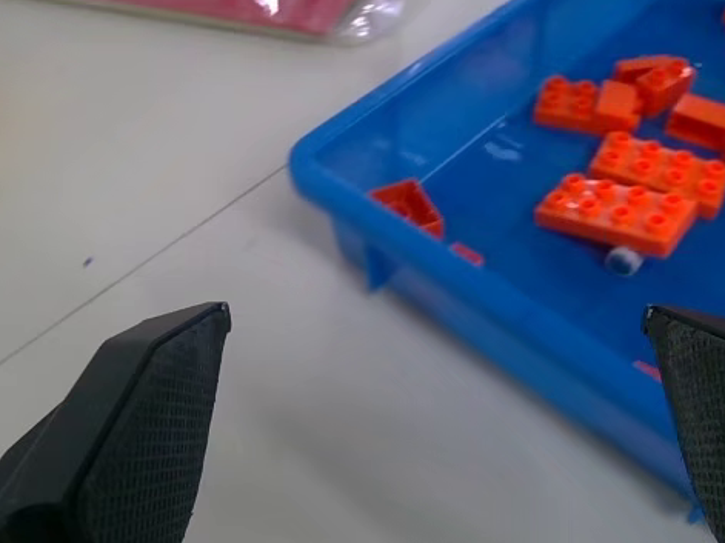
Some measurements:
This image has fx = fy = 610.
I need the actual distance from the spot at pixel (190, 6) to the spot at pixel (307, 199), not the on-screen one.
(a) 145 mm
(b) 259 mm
(b)
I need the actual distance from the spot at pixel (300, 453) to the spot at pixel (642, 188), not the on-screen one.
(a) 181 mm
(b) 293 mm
(a)
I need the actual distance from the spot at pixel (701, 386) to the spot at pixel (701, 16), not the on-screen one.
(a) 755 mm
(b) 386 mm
(b)
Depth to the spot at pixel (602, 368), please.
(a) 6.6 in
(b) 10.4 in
(a)
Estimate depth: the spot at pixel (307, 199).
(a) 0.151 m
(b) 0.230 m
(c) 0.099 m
(b)
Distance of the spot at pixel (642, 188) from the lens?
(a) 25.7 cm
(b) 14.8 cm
(a)
